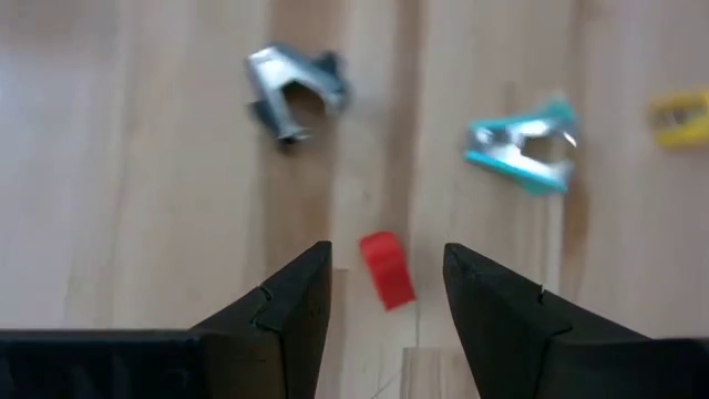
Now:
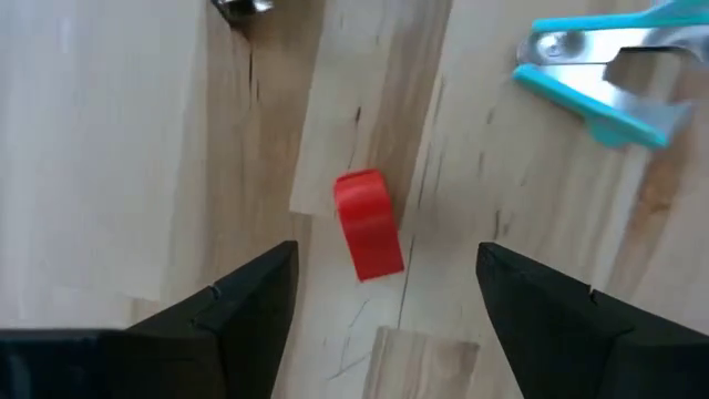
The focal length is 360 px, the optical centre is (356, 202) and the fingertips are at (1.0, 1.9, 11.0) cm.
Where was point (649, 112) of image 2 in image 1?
[553, 171]
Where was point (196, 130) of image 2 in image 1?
[258, 219]
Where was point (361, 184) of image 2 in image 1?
[379, 239]
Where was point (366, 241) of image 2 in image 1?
[387, 279]
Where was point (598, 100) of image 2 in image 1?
[519, 167]
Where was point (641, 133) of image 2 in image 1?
[551, 183]
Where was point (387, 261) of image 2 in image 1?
[404, 292]
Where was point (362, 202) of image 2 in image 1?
[382, 252]
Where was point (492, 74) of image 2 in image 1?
[451, 159]
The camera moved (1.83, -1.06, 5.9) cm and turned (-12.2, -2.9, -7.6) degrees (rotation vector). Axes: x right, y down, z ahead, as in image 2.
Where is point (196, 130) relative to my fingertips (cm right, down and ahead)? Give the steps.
Match in image 1: (258, 219)
Lens distortion: small
Without the rotation = (258, 219) rotated by (12.2, 2.9, 7.6) degrees = (280, 130)
Shift in x = 280 − 196 = 84 px
Pixels from centre = 280 − 356 = -76 px
Depth = (focal length × move right − pixels from centre × move ahead) / shift = (360 × 1.83 − (-76) × 5.9) / 84 = (658.8 − (-448.4)) / 84 = 1107.2 / 84 = 13.2 cm
Right of the camera = (x − centre x) × depth / focal length = (196 − 356) × 13.2 / 360 = -5.9 cm
Down from the camera = (y − centre y) × depth / focal length = (130 − 202) × 13.2 / 360 = -2.6 cm
Offset = (right, down, depth) − fingertips = (-5.9, -2.6, 13.2) − (1.0, 1.9, 11.0) = (-6.9, -4.5, 2.2) cm
Would closing now pinch that exact spot? no
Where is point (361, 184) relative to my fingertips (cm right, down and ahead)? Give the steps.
Match in image 1: (379, 239)
Lens distortion: small
Without the rotation = (379, 239) rotated by (12.2, 2.9, 7.6) degrees = (397, 166)
Shift in x = 397 − 361 = 36 px
Pixels from centre = 397 − 356 = 41 px
Depth = (focal length × move right − pixels from centre × move ahead) / shift = (360 × 1.83 − 41 × 5.9) / 36 = (658.8 − 241.9) / 36 = 416.9 / 36 = 11.6 cm
Right of the camera = (x − centre x) × depth / focal length = (361 − 356) × 11.6 / 360 = 0.2 cm
Down from the camera = (y − centre y) × depth / focal length = (184 − 202) × 11.6 / 360 = -0.6 cm
Offset = (right, down, depth) − fingertips = (0.2, -0.6, 11.6) − (1.0, 1.9, 11.0) = (-0.8, -2.5, 0.6) cm
Would closing now pinch that exact spot? no
